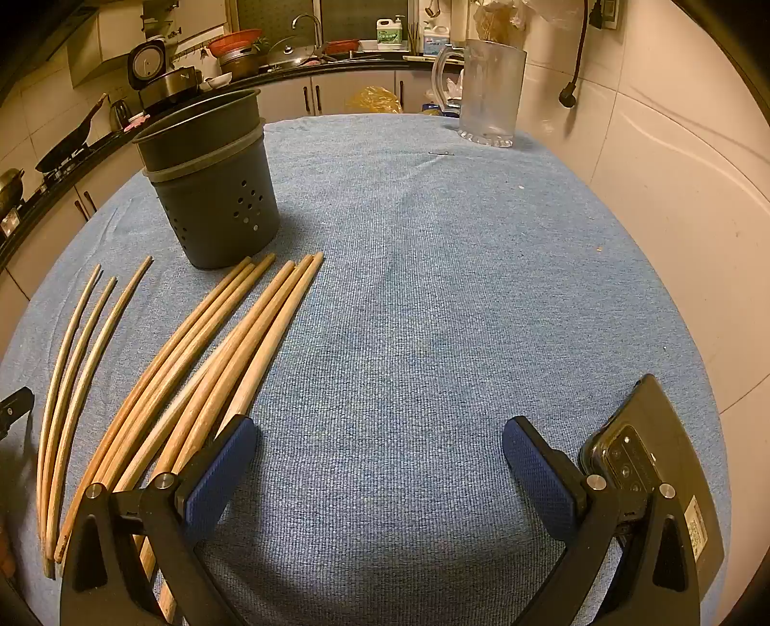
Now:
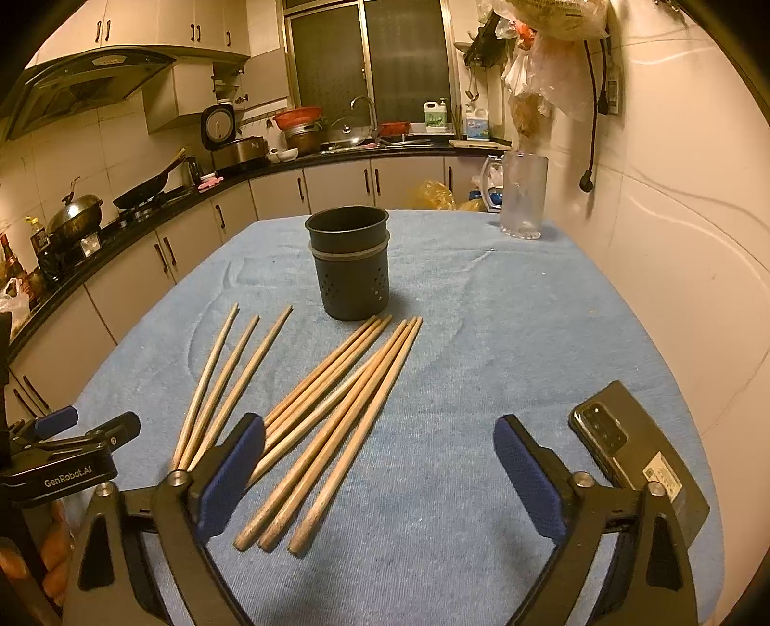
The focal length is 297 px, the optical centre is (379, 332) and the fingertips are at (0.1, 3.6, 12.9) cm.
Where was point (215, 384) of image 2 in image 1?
[63, 393]
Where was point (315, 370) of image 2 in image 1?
[152, 365]
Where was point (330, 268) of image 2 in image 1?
[169, 195]
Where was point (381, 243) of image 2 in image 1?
[237, 141]
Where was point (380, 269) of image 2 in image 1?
[246, 182]
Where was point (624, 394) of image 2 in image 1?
[659, 400]
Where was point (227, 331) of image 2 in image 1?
[83, 307]
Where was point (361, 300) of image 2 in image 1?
[226, 235]
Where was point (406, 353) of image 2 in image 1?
[290, 317]
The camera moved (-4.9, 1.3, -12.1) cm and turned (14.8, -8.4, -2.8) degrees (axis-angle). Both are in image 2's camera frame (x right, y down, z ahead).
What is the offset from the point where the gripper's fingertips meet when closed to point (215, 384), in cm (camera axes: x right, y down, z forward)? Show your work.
Match in image 1: (63, 393)
Lens distortion: too large to triangulate
Estimated depth ≈ 24.8 cm
Right of the camera ≈ -15.6 cm
Down from the camera ≈ 5.0 cm
From the fingertips = (right, down, depth) - fingertips = (-15.6, 5.0, 24.8) - (0.1, 3.6, 12.9) = (-15.7, 1.4, 11.9) cm
Is that point where the fingertips would close? no
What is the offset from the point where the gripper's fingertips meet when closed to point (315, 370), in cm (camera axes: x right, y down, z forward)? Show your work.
Match in image 1: (152, 365)
Lens distortion: too large to triangulate
Estimated depth ≈ 24.9 cm
Right of the camera ≈ -5.5 cm
Down from the camera ≈ 3.3 cm
From the fingertips = (right, down, depth) - fingertips = (-5.5, 3.3, 24.9) - (0.1, 3.6, 12.9) = (-5.6, -0.3, 12.0) cm
Is that point where the fingertips would close? no
